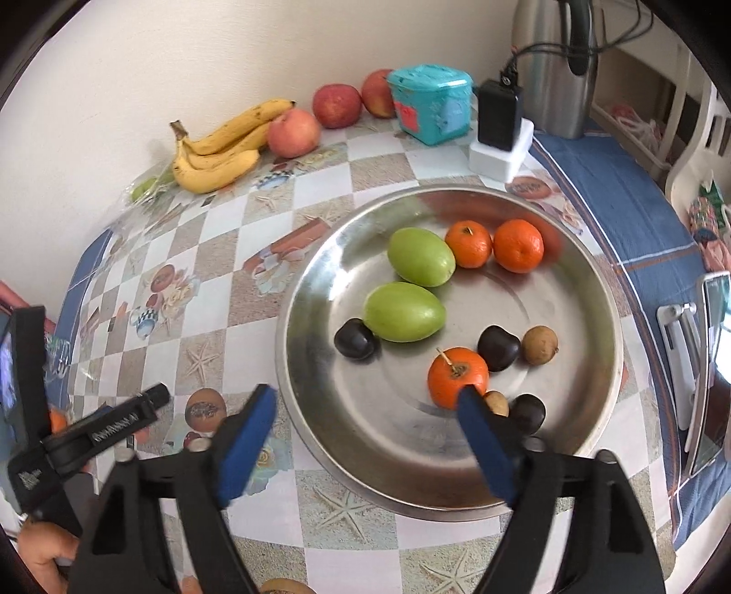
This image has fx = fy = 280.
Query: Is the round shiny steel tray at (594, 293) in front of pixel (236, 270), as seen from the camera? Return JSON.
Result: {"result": true}
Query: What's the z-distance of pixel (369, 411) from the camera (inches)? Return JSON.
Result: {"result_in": 7.0}
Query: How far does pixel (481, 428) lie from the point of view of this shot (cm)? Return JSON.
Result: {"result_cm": 8.5}
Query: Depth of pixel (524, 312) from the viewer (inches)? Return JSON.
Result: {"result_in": 7.1}
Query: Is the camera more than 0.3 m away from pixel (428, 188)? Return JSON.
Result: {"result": false}
